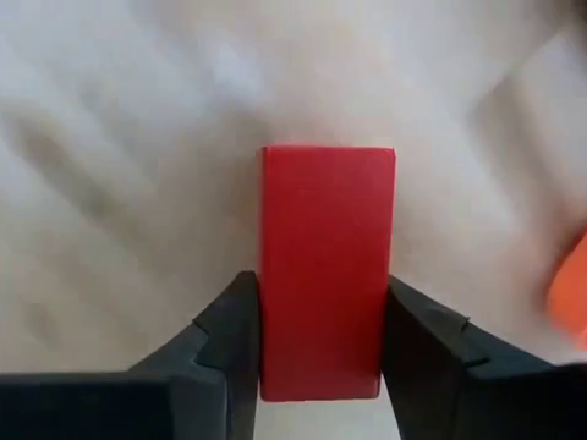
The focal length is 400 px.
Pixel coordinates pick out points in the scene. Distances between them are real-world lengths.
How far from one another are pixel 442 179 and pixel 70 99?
0.345 ft

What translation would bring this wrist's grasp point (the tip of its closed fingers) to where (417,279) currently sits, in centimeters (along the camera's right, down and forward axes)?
(3.1, -0.1, 1.4)

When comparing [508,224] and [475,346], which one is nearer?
[475,346]

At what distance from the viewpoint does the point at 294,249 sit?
0.087 meters

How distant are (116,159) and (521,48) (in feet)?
0.388

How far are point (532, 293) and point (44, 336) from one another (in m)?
0.149

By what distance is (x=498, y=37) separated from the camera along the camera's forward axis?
115 mm

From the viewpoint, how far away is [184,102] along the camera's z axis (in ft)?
0.347

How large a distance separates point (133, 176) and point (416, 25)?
0.088 meters

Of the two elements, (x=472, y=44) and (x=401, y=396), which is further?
(x=472, y=44)

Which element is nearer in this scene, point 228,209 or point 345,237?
point 345,237

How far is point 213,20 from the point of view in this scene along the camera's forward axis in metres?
0.104

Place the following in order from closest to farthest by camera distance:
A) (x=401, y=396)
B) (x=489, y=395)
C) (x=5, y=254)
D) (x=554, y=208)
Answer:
1. (x=489, y=395)
2. (x=401, y=396)
3. (x=5, y=254)
4. (x=554, y=208)

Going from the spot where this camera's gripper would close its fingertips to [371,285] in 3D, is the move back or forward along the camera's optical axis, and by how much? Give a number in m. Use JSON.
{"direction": "back", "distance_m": 0.019}

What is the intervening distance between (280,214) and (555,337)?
4.27 inches

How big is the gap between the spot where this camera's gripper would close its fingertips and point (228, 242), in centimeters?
2.9

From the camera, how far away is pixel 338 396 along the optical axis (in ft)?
0.303

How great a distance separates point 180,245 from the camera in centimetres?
11.1

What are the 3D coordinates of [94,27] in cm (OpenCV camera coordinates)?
(-5.1, -4.9, 10.0)

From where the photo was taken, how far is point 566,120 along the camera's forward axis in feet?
0.399

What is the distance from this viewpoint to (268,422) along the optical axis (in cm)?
12.3

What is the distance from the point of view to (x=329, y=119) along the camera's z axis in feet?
0.367

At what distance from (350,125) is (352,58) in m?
0.018

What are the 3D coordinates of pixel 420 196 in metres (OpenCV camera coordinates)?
(0.037, -0.007, 0.119)

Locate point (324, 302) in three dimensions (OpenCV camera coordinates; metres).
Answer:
(0.007, 0.018, 0.089)

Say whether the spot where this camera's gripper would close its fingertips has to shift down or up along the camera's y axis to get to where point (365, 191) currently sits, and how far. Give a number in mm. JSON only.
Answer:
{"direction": "up", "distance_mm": 25}

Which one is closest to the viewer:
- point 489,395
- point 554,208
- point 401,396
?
point 489,395
